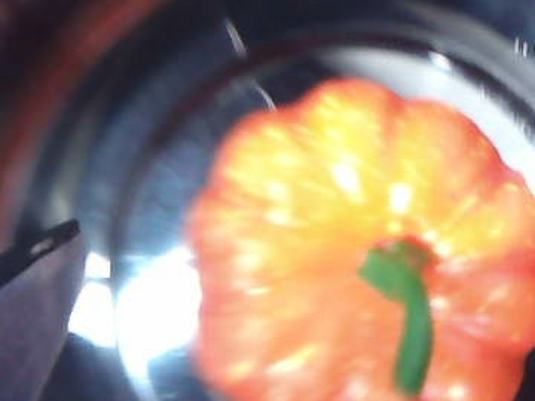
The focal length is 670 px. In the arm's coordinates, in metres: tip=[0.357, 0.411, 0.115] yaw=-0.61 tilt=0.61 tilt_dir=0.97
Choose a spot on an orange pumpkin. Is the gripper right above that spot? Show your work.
Orange pumpkin: at (354, 336)
Spot straight below the gripper: (320, 238)
Offset right in the image ~ 0.006 m
Offset up in the image ~ -0.016 m
Image right, in the arm's axes = (cos(yaw), sin(yaw)) = (cos(-0.61), sin(-0.61)) = (0.820, -0.573)
Image up, in the arm's axes = (-sin(yaw), cos(yaw)) = (0.573, 0.820)
Move = offset right * image right + offset up * image up = 0.006 * (0.820, -0.573) + (-0.016) * (0.573, 0.820) = (-0.004, -0.017) m
New position = tip + move = (0.357, 0.411) + (-0.004, -0.017) = (0.353, 0.394) m
Distance to move = sqrt((-0.004)**2 + (-0.017)**2) = 0.017 m
Lined up (within 0.02 m)? 0.017 < 0.02, so yes
